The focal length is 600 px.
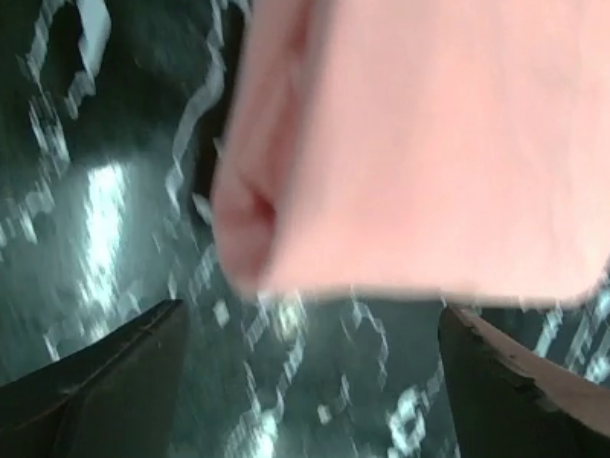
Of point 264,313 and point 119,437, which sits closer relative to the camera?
point 119,437

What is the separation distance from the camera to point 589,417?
0.255 ft

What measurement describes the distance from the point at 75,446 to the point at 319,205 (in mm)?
147

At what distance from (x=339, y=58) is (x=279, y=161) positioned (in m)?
0.04

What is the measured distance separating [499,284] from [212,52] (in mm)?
173

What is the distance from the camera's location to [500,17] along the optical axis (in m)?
0.23

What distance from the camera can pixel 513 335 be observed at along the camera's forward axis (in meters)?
0.35

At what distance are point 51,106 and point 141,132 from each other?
3.0 cm

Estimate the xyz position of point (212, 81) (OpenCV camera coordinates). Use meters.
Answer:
(-0.033, -0.052, 0.214)

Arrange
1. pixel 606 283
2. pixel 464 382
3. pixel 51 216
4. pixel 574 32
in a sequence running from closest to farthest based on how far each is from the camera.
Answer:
pixel 464 382 < pixel 51 216 < pixel 574 32 < pixel 606 283

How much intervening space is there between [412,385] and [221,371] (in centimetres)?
11.8

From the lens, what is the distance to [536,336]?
14.31 inches

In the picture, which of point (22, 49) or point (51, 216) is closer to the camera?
point (22, 49)

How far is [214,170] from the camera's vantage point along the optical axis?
22.7 cm

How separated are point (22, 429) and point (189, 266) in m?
0.17

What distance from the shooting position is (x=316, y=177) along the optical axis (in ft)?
0.70

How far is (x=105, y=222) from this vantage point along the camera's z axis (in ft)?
0.71

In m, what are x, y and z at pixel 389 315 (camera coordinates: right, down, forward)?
(0.043, 0.044, 0.298)

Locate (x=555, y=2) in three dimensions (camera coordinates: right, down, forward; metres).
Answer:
(0.101, -0.091, 0.236)

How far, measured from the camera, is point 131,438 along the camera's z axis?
0.350 feet

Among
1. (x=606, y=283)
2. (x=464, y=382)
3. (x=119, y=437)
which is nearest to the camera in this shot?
(x=119, y=437)

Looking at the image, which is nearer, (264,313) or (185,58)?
(185,58)

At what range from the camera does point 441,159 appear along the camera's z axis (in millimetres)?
241
